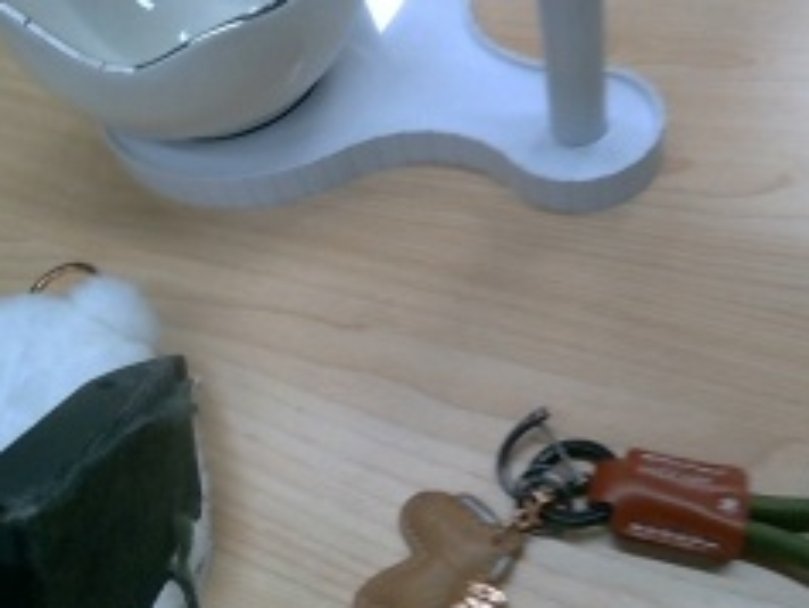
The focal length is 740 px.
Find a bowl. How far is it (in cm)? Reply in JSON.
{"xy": [104, 18], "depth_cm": 30.0}
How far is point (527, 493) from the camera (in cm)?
20.2
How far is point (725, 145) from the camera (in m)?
0.26
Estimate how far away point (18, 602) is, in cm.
6.3
